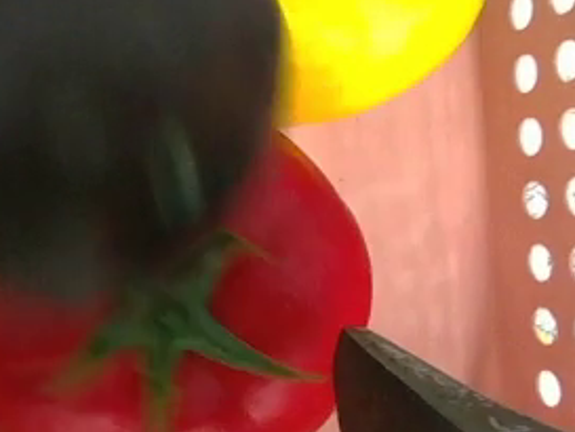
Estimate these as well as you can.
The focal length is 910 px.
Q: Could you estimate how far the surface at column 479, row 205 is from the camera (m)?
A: 0.243
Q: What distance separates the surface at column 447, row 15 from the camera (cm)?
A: 18.6
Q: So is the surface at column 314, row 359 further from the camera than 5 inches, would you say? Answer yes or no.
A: yes
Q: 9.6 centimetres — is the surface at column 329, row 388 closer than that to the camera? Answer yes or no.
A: no
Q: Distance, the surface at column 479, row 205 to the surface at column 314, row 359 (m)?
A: 0.093
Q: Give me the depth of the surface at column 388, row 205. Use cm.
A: 24.0
